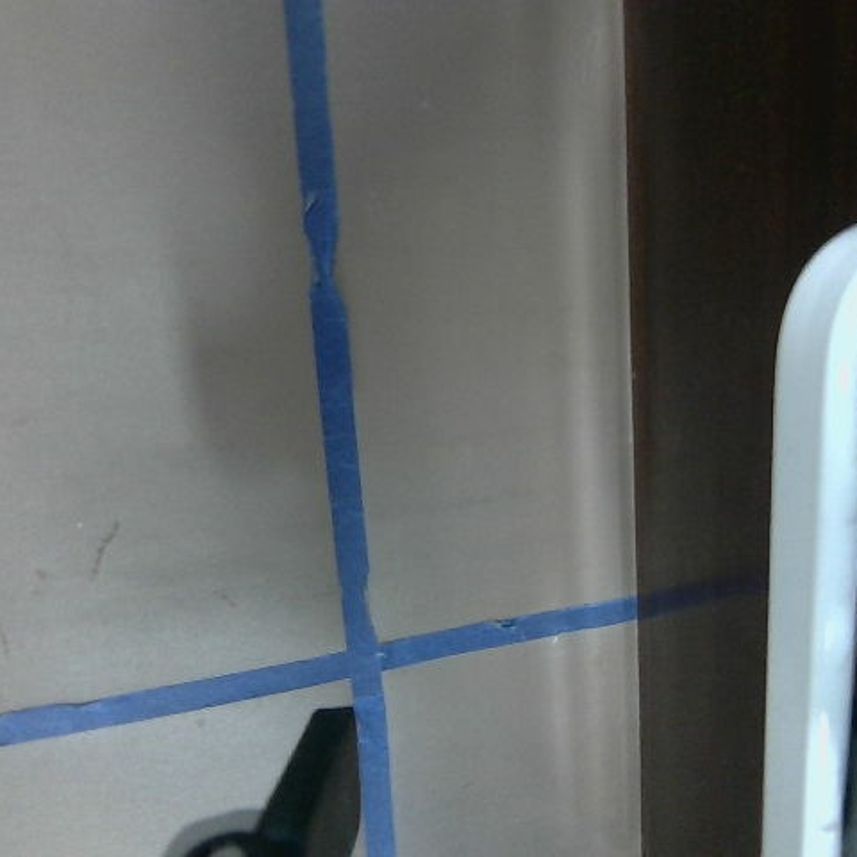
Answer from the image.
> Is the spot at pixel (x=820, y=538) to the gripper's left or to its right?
right
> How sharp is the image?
Slightly soft and grainy
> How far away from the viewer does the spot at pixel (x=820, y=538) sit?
5.2 inches
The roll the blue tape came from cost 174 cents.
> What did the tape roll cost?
The tape roll cost 174 cents.
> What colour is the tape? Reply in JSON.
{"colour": "blue"}
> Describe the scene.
Two strips of blue tape cross on a flat, greyish-beige surface with a few small marks. A dark brown band runs down the right side, partly hidden by a white object with a rounded corner. A black object pokes in from the bottom edge.
